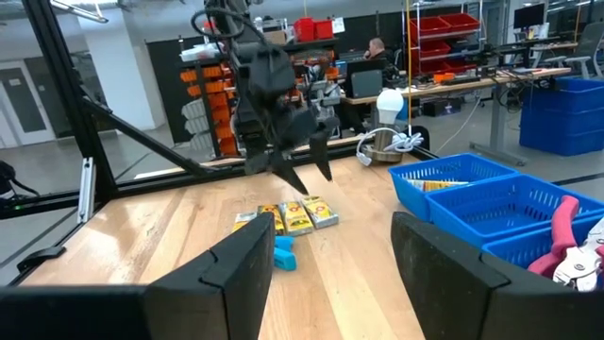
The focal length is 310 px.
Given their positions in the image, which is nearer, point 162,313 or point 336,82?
point 162,313

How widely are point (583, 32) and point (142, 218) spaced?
4514mm

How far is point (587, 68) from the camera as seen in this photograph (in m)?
3.148

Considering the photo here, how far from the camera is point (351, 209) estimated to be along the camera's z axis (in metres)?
0.511

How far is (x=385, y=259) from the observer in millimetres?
377

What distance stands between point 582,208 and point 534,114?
3.129 m

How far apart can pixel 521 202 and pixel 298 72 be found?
2049mm

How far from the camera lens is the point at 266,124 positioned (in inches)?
19.31

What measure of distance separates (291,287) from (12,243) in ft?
9.572

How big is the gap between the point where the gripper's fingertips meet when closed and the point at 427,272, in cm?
3.7

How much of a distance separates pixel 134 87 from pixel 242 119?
4.263 meters

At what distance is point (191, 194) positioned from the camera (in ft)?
2.226

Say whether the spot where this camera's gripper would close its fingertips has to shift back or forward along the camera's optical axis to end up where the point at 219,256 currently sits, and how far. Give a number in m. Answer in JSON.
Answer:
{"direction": "back", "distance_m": 0.039}

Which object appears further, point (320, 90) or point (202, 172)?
point (320, 90)

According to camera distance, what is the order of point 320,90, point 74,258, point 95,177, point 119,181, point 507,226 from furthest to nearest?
point 320,90, point 119,181, point 95,177, point 74,258, point 507,226

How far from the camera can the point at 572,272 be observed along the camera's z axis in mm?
241

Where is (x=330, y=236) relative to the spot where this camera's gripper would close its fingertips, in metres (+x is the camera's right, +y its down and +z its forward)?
(0.029, 0.074, 0.333)

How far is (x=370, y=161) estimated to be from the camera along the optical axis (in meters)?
0.672

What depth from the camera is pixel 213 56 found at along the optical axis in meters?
2.339

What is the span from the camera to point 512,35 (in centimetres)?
338.0

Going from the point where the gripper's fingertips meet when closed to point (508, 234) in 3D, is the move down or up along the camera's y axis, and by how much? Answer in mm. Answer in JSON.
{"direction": "down", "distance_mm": 42}

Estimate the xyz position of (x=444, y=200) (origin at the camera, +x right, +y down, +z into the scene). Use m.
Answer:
(0.184, 0.037, 0.398)

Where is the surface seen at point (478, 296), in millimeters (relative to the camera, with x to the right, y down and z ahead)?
(35, 25, 61)

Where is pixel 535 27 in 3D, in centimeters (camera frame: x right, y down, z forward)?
(248.7, -155.1, 324.1)

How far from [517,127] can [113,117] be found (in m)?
4.027

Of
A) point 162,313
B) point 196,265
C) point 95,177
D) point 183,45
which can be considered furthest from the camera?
point 183,45

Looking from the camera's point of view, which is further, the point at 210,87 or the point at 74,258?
the point at 210,87
